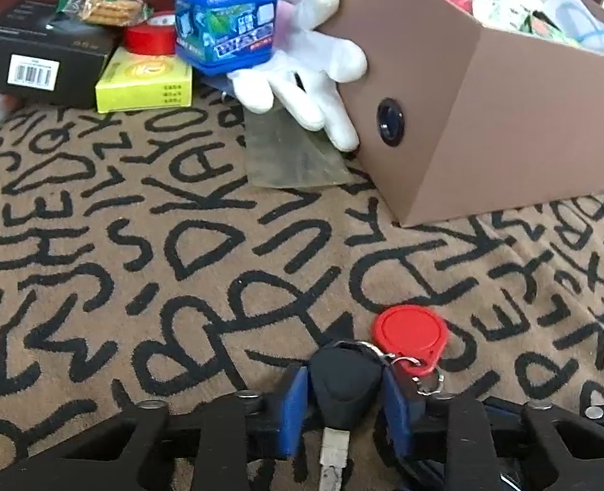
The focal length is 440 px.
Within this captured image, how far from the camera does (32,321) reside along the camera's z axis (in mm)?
158

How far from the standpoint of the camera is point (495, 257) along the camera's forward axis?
0.723 ft

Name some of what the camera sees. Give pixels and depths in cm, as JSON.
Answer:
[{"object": "brown box", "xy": [495, 108], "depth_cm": 18.0}, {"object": "blue cube box", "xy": [227, 25], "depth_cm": 25.0}, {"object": "red oval tag", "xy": [410, 334], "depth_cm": 17.1}, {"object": "white glove", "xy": [306, 67], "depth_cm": 27.1}, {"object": "black box", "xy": [41, 52], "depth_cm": 23.2}, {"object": "black-headed key", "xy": [345, 394], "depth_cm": 13.9}]

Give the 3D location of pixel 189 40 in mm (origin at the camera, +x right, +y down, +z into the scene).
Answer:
(-77, -137, 267)

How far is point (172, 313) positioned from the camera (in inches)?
6.77

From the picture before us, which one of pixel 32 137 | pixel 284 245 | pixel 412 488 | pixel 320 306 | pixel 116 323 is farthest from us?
pixel 32 137

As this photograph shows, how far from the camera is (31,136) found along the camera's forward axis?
245 mm

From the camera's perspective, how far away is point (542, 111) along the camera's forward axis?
7.50 inches

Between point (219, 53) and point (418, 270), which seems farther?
point (219, 53)

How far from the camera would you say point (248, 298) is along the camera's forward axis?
0.182 meters

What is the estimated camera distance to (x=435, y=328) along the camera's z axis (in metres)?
0.174

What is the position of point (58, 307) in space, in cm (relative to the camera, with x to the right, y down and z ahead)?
(-10.4, 2.4, 16.5)

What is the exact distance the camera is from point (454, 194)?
22.2cm

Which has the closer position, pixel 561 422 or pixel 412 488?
pixel 561 422

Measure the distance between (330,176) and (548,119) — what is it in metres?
0.121

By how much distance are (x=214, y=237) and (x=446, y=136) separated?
116mm

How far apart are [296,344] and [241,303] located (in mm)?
29

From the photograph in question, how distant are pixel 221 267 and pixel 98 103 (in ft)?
0.536
